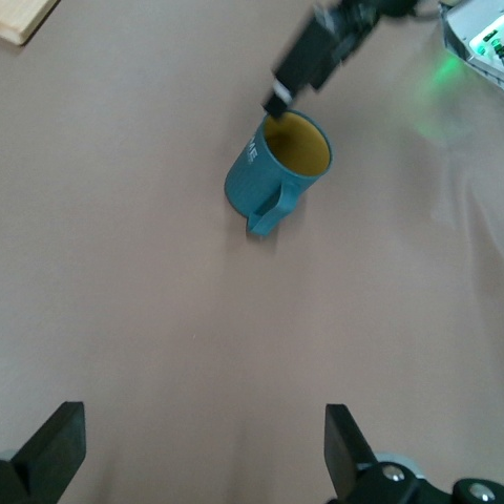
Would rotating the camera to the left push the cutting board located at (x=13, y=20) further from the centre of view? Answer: no
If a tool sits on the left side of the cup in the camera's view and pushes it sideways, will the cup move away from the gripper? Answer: yes
